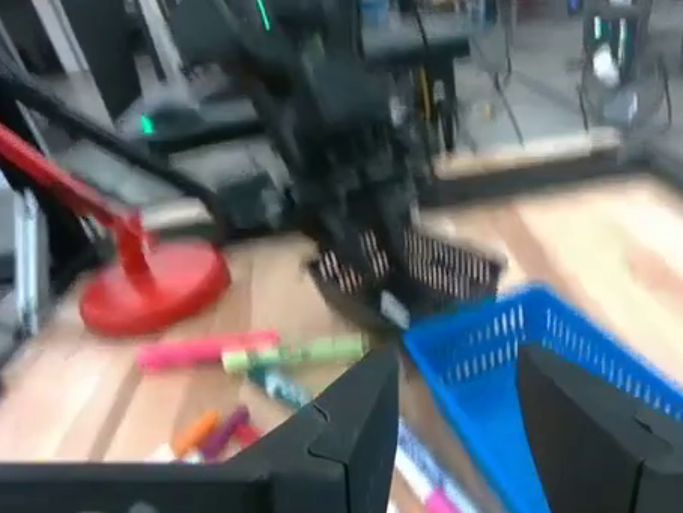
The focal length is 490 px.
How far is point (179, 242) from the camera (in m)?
0.607
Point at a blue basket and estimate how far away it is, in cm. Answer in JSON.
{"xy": [464, 343], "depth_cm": 34.7}
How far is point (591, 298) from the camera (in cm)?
42.9
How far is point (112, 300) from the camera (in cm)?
48.0
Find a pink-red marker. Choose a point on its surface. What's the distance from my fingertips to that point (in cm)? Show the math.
Where the fingertips would meet: at (460, 358), depth ≈ 10.9 cm
Pink-red marker: at (176, 354), depth ≈ 41.4 cm
Forward = object depth - fingertip depth = 41.4 - 10.9 = 30.5 cm
Right of the fingertips ≈ -21.1 cm
Down from the fingertips ≈ 4.9 cm
Distance = sqrt(forward^2 + right^2 + down^2) = sqrt(30.5^2 + (-21.1)^2 + 4.9^2) = 37.4 cm
